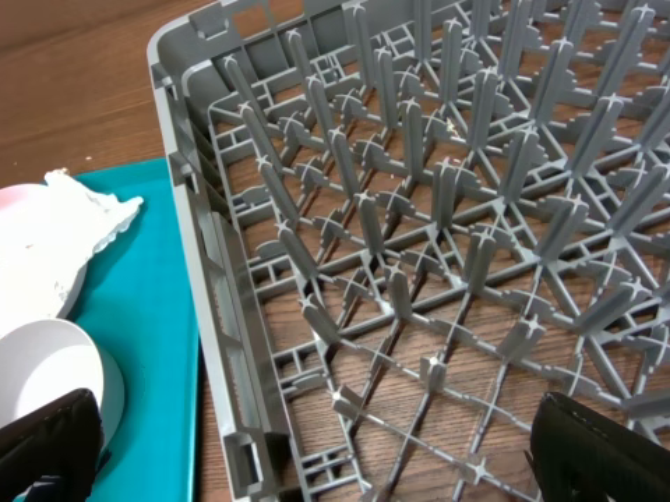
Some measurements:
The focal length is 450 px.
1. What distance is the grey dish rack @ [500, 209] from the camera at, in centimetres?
33.7 centimeters
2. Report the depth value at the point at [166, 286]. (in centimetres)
37.7 centimeters
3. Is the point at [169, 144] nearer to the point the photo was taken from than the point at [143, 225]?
yes
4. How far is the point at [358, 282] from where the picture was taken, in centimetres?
33.7 centimeters
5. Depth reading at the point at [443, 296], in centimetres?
31.7 centimeters
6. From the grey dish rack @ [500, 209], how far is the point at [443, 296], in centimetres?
7.9 centimeters
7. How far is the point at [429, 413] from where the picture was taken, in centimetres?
30.3 centimeters
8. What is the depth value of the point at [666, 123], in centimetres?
31.0 centimeters
